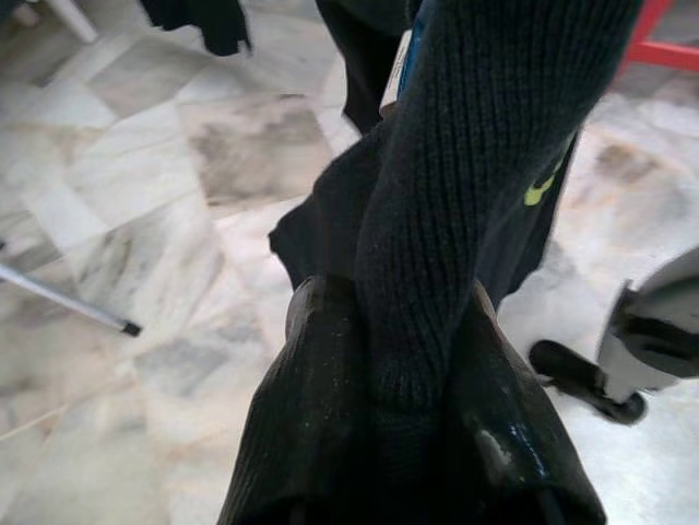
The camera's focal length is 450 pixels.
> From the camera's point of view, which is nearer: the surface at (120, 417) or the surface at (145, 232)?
surface at (120, 417)
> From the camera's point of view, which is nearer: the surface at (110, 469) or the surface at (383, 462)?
surface at (383, 462)
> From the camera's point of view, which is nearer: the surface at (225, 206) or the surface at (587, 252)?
surface at (587, 252)
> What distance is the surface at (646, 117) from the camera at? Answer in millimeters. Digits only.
970
